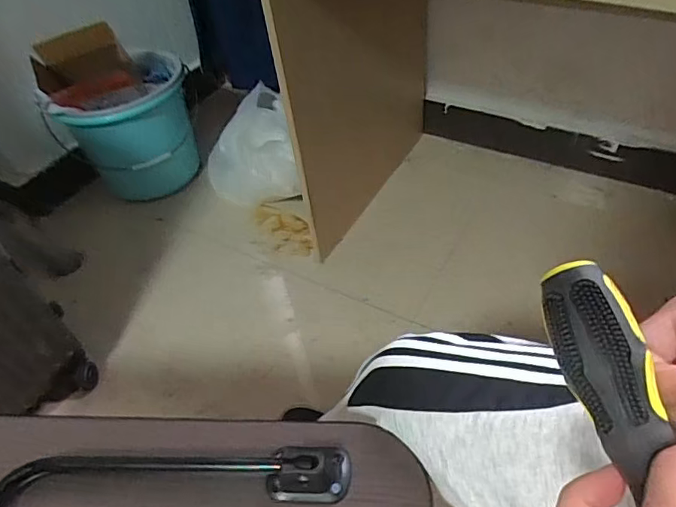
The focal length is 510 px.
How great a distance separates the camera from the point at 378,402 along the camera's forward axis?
1.312ft

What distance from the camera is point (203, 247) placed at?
3.855 ft

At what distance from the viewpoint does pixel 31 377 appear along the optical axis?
0.881 m

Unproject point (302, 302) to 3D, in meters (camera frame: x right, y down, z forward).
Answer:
(-0.071, 0.100, 1.044)

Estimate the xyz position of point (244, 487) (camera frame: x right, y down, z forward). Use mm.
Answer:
(-69, 172, 381)

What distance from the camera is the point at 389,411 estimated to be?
38.3 cm

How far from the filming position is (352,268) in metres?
1.084

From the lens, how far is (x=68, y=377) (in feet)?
3.088

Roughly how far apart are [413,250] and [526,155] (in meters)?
0.424

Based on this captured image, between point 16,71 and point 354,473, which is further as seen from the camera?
point 16,71

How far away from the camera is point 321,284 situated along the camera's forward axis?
1075mm

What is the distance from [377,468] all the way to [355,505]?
0.098ft

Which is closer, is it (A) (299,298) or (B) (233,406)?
(B) (233,406)

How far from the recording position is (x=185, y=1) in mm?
1512

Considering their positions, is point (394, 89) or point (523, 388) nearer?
point (523, 388)

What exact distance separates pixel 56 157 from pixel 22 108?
0.141 metres

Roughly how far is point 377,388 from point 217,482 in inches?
5.39

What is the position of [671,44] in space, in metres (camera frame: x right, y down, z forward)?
(0.599, -0.374, 0.894)

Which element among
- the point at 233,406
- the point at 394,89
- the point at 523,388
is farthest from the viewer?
the point at 394,89

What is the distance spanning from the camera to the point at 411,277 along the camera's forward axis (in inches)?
41.73

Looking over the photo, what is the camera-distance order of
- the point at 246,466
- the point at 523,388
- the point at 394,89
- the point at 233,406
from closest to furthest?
the point at 523,388
the point at 246,466
the point at 233,406
the point at 394,89

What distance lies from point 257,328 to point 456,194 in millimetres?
579

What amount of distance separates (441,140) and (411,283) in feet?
1.639
